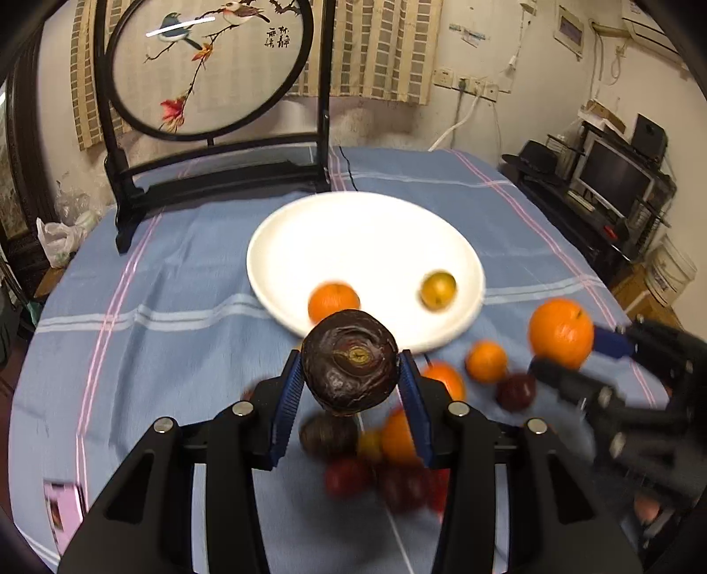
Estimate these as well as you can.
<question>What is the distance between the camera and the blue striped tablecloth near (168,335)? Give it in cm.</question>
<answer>~22.6 cm</answer>
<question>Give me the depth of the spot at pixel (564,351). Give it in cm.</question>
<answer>~10.5 cm</answer>
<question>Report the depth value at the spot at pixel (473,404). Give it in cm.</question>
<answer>~20.3 cm</answer>
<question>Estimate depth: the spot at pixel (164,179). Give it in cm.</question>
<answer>~45.0 cm</answer>
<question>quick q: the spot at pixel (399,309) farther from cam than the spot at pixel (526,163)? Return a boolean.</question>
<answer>false</answer>
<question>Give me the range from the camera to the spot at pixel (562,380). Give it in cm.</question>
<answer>~9.9 cm</answer>
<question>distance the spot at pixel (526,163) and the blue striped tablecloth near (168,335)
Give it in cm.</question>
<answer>~134.8 cm</answer>
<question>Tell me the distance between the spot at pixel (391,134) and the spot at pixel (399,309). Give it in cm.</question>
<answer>~101.0 cm</answer>
